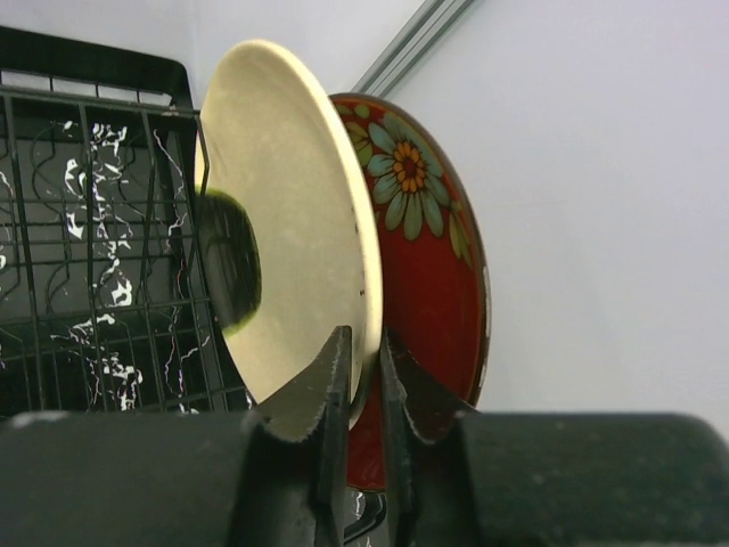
Prompt: Would you say the cream plate at (287,196) is less than 7 in from the gripper's fingertips?
(A) Yes
(B) No
Response: A

Prompt: Test item: indicate whether the dish rack at (109,329) is located left or right of the gripper.
(A) left
(B) right
Response: A

Prompt: What distance along the pointing axis separates the jaws from the dish rack at (109,329)?
(A) 10 in
(B) 42 in
(C) 5 in
(D) 21 in
Response: C

